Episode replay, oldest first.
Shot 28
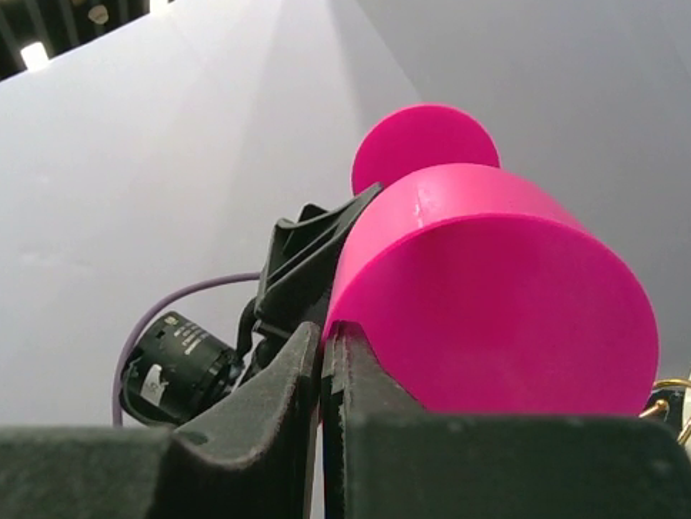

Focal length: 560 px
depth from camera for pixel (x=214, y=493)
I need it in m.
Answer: ~0.044 meters
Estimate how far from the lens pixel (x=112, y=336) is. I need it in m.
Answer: ~0.797 meters
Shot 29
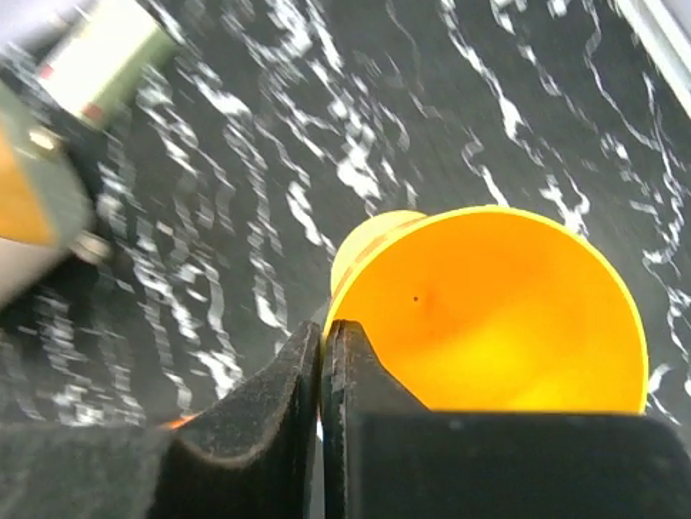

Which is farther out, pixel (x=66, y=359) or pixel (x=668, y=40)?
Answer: pixel (x=66, y=359)
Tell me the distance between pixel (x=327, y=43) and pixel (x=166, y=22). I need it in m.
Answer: ~0.166 meters
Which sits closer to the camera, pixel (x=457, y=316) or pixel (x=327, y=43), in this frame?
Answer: pixel (x=457, y=316)
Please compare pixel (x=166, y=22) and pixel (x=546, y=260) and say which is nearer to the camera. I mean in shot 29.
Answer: pixel (x=546, y=260)
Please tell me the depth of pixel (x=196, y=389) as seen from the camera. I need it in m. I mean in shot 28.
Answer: ~0.350 meters
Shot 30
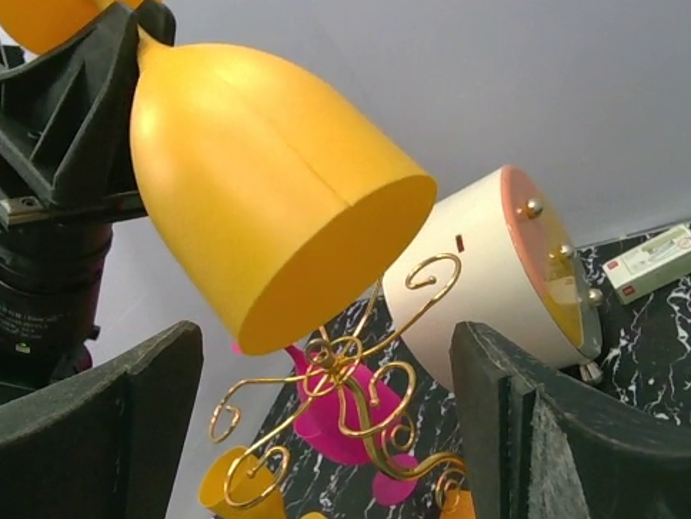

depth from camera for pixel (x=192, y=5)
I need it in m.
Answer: ~0.882 meters
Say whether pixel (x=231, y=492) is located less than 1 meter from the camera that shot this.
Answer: yes
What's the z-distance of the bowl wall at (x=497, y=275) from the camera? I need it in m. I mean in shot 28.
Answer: ~0.159 meters
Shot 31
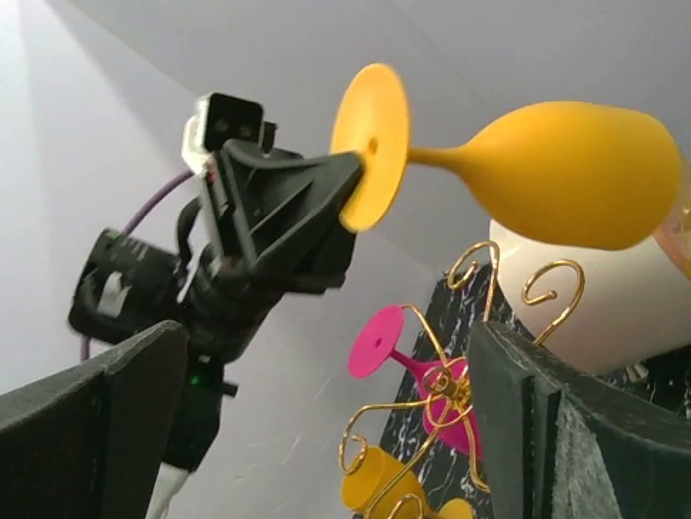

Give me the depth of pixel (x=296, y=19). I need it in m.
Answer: ~0.830 meters
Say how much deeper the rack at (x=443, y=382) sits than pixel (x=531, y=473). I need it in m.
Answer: ~0.309 meters
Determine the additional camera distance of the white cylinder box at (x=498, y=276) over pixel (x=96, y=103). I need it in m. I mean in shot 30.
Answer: ~0.352 meters
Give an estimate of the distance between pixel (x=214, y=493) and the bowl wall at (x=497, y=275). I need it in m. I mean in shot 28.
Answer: ~0.128 meters
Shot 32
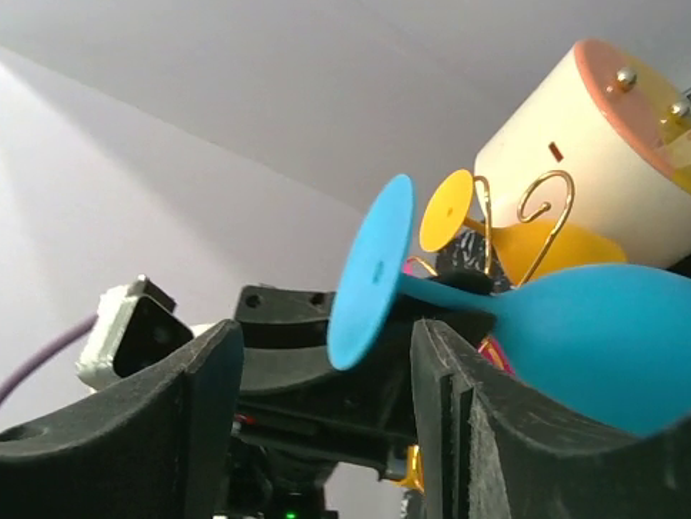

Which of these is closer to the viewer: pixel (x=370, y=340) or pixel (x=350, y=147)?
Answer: pixel (x=370, y=340)
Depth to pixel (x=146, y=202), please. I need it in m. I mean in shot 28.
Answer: ~0.830 meters
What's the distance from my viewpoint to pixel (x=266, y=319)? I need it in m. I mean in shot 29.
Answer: ~0.441 meters
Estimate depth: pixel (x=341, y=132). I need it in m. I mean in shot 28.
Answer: ~0.932 meters
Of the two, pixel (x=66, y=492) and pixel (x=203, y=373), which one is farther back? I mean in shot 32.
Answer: pixel (x=203, y=373)
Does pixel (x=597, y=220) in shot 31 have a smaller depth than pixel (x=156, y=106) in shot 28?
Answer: yes
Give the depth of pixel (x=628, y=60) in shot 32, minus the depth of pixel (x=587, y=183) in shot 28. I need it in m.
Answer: -0.219 meters
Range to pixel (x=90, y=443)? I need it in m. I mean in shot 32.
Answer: ~0.067 meters
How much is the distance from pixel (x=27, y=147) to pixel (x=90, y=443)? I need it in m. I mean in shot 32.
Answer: ~0.995 meters
